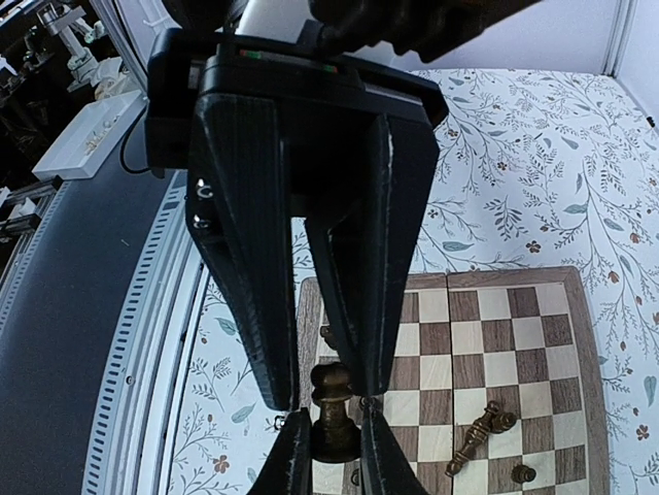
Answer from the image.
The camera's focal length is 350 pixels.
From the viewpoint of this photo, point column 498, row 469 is 218 mm away.
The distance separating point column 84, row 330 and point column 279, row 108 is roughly 483 mm.
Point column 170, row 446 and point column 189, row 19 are 375 mm apart.
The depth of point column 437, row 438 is 245 mm.
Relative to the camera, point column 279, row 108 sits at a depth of 84 mm.
